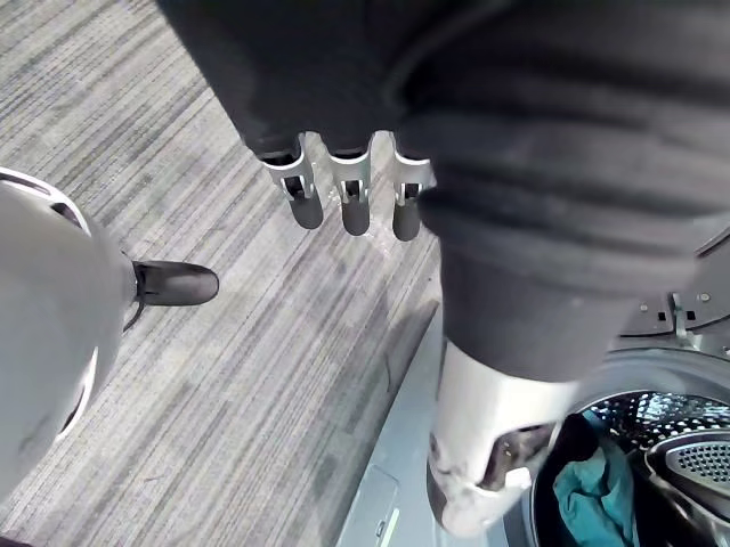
Depth of the teal cloth at (593, 484) from the viewer?
[A] 240 millimetres [B] 127 millimetres [C] 455 millimetres [D] 67 millimetres
Answer:
[C]
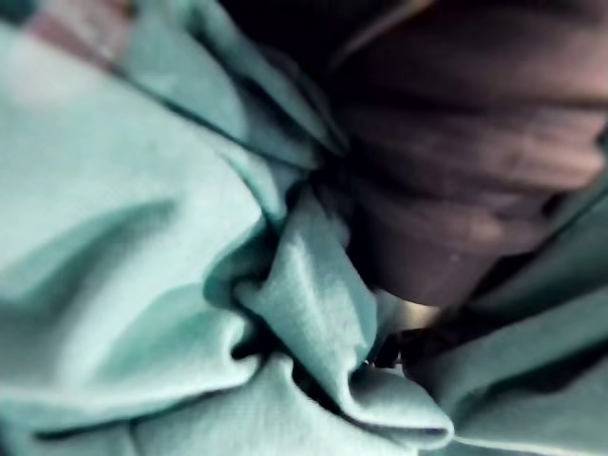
Depth of the teal cloth at (143, 266) from the viewer?
[A] 46 millimetres [B] 98 millimetres [C] 22 millimetres
Answer:
[A]
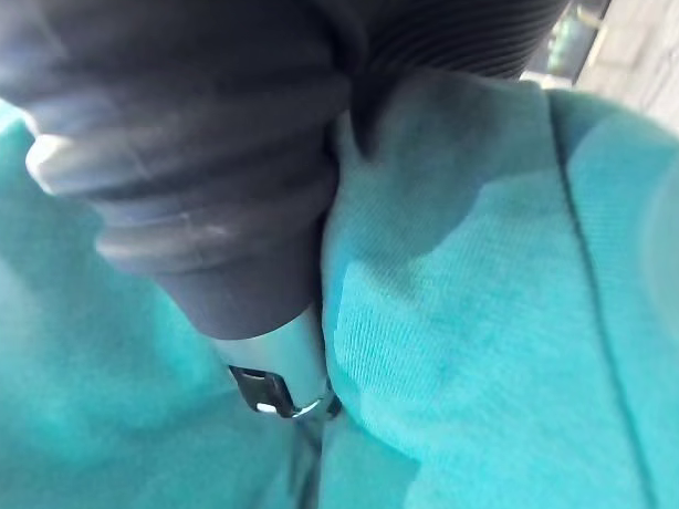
Depth of the spot at (33, 39) from the viewer?
[A] 11 millimetres [B] 39 millimetres [C] 21 millimetres [D] 6 millimetres
Answer:
[B]
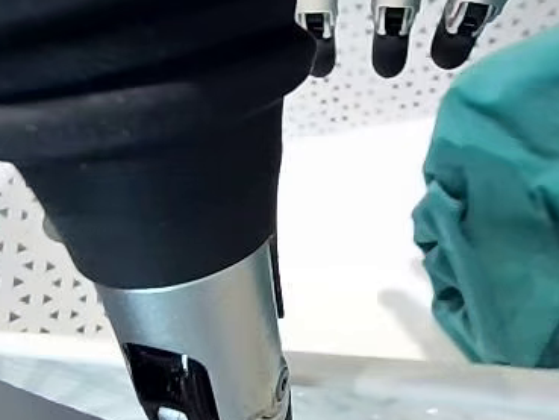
Depth of the spot at (465, 194) from the viewer?
[A] 442 millimetres [B] 94 millimetres [C] 204 millimetres [D] 958 millimetres
Answer:
[C]
